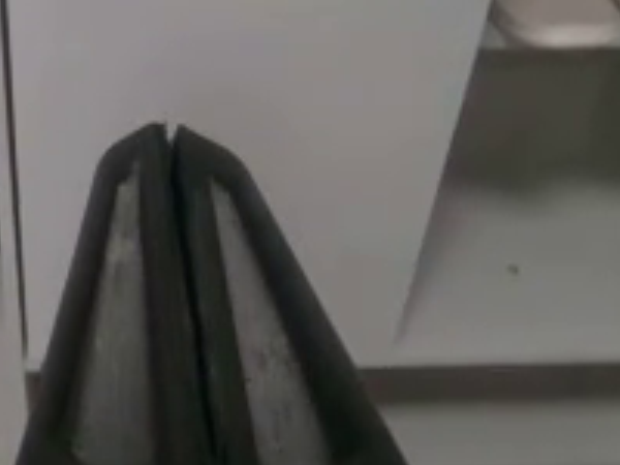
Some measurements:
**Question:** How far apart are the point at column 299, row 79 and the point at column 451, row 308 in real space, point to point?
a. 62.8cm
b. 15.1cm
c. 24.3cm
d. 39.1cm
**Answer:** c

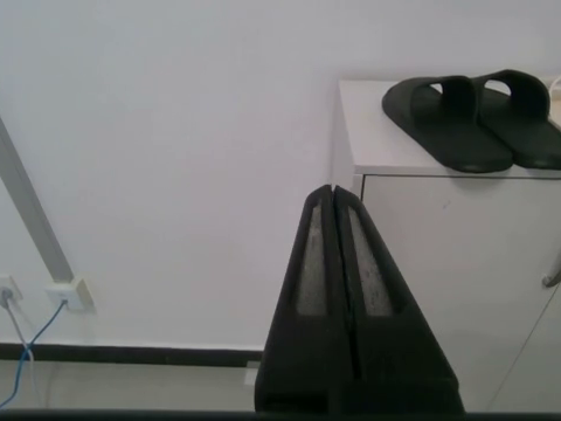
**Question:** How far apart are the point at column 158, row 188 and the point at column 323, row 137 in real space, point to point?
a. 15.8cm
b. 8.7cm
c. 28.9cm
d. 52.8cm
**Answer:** c

